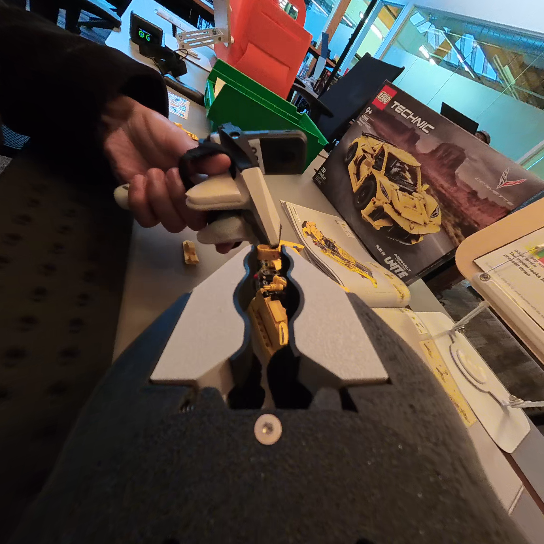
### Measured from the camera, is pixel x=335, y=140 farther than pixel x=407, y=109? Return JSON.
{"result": true}

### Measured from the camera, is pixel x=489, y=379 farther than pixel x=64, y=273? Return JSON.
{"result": true}

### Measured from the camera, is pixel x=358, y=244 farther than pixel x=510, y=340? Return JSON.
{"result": false}

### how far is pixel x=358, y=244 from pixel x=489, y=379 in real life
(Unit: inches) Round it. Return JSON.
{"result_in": 14}

